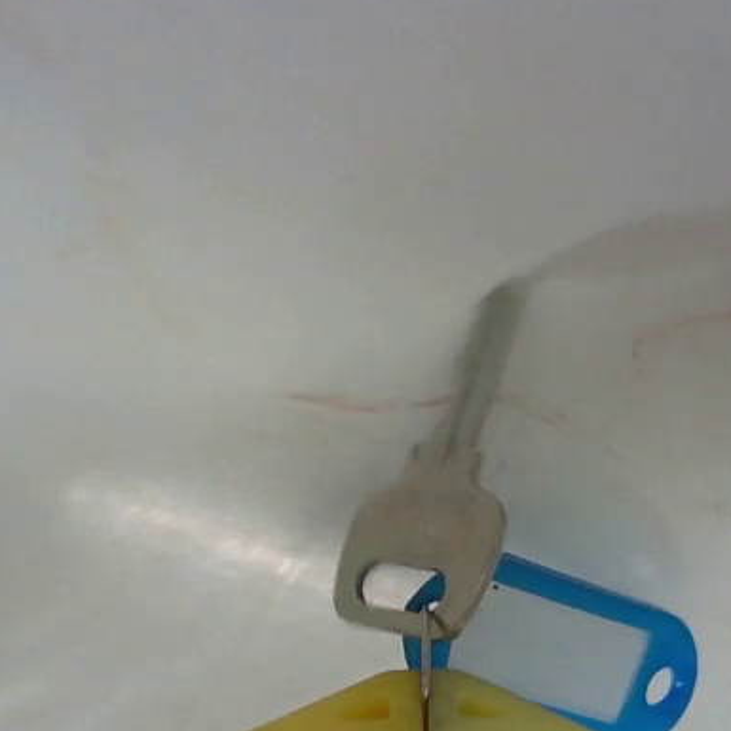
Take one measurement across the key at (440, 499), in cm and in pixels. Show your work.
True span ≈ 5.7 cm
Endpoints: (391, 631), (522, 281)
Span in the image = √((522 - 391)² + (631 - 281)²) = 374 px
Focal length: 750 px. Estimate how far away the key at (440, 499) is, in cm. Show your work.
Depth = focal length × true span / span in the image = 750 × 5.7 / 374 = 11.4 cm
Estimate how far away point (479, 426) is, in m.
0.118
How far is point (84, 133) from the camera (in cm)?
10.9
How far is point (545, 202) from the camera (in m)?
0.109
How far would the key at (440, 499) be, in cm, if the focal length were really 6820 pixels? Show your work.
Depth = focal length × true span / span in the image = 6820 × 5.7 / 374 = 103.9 cm
